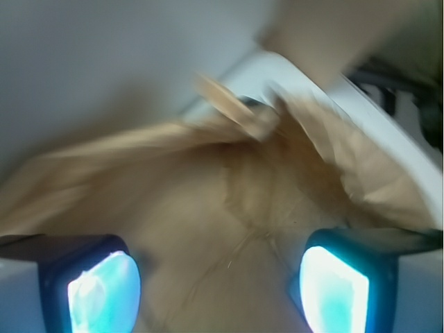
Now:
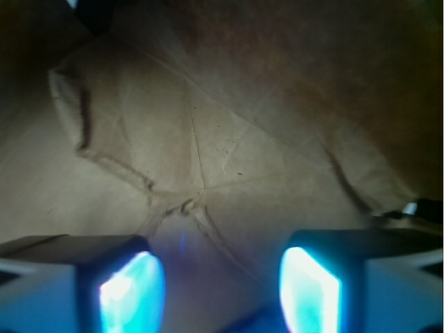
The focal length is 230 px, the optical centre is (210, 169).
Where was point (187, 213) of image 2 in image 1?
[265, 239]
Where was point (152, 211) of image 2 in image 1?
[248, 234]
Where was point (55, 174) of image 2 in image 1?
[206, 206]
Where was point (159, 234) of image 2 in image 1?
[249, 246]
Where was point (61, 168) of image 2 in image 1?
[209, 204]
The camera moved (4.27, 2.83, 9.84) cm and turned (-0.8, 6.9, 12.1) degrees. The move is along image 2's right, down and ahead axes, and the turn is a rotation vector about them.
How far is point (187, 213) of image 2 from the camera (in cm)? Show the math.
In image 1: (265, 239)
Lens distortion: small
With the camera's turn undone = (265, 239) rotated by (0.8, -6.9, -12.1) degrees = (249, 224)
Shift in x = 249 - 187 = 62 px
Pixels from centre = 249 - 210 = 39 px
Depth = (focal length × move right - pixels from centre × move ahead) / shift = (230 × 4.27 - 39 × 9.84) / 62 = (982.1 - 383.76) / 62 = 598.34 / 62 = 9.7 cm
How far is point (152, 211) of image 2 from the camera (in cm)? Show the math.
In image 1: (248, 234)
Lens distortion: small
With the camera's turn undone = (248, 234) rotated by (0.8, -6.9, -12.1) degrees = (232, 223)
Shift in x = 232 - 152 = 80 px
Pixels from centre = 232 - 210 = 22 px
Depth = (focal length × move right - pixels from centre × move ahead) / shift = (230 × 4.27 - 22 × 9.84) / 80 = (982.1 - 216.48) / 80 = 765.62 / 80 = 9.6 cm
